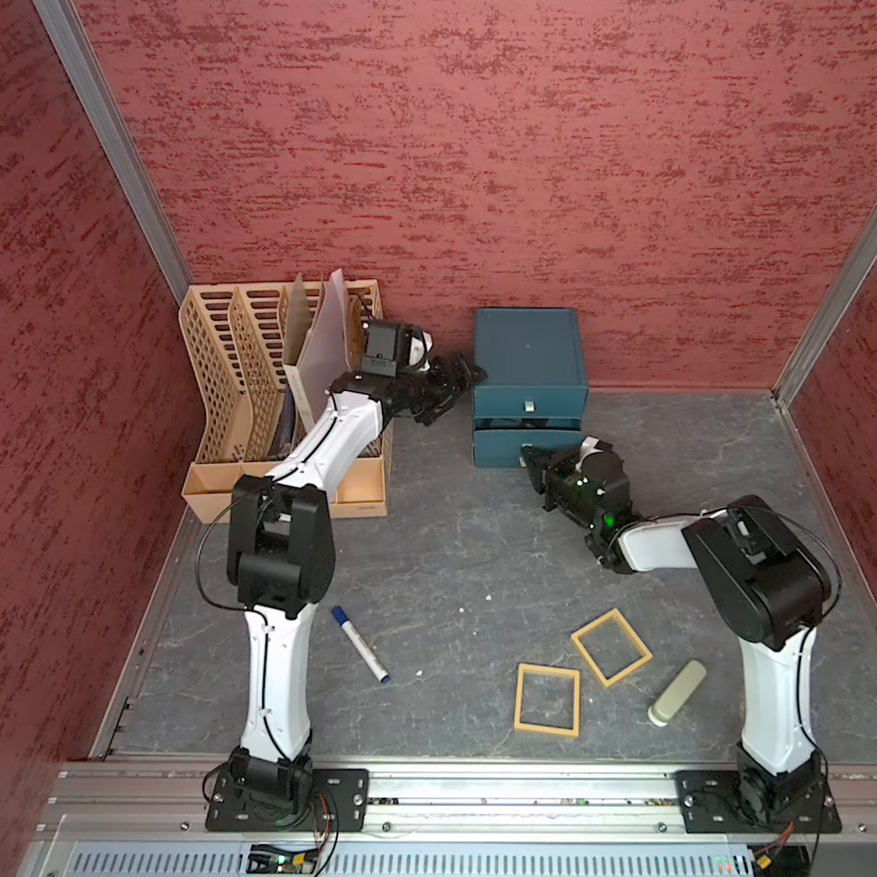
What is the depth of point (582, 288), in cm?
107.5
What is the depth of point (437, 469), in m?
1.106
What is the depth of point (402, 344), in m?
0.800
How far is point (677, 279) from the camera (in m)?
1.062
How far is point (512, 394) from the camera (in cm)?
94.3
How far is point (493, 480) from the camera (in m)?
1.090
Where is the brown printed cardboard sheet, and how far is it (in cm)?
(300, 309), 98.6 cm
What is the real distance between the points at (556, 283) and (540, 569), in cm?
51.7
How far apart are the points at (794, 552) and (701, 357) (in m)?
0.709
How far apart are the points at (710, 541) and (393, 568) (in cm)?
56.0
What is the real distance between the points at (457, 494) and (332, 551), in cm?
46.8
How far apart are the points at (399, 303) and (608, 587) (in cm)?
63.8
